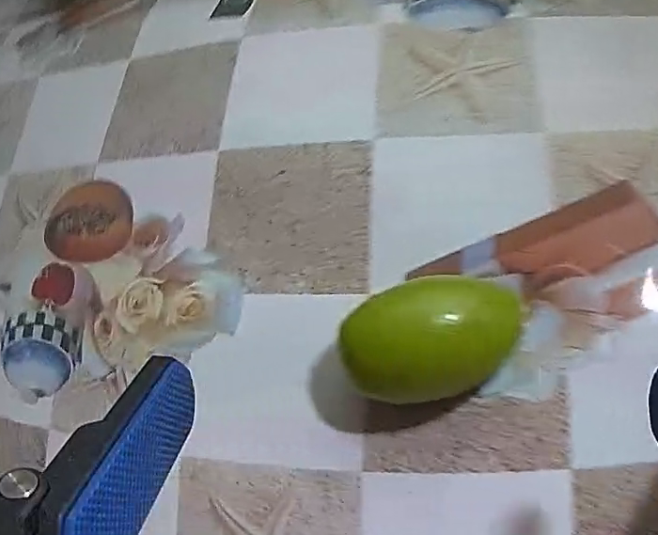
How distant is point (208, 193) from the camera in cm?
23.4

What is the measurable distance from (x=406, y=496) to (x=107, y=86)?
0.785ft

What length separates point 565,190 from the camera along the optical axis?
19.4cm

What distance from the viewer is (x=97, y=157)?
0.852 ft

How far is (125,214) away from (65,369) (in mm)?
72

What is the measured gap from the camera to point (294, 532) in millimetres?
179

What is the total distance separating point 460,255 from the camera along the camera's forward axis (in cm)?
19.7

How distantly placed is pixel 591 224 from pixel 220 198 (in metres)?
0.144

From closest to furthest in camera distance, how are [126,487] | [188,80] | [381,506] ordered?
[126,487] → [381,506] → [188,80]

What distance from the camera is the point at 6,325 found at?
24.1cm

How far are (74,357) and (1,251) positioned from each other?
0.080m

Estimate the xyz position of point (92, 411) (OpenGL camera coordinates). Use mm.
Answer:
(-96, -59, -215)

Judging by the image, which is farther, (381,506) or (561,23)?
(561,23)

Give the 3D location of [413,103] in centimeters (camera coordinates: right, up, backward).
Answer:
(3.3, 6.5, -22.3)

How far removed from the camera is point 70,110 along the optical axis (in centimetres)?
27.8

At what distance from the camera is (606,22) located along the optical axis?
21.3 cm

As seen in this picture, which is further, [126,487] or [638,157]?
[638,157]
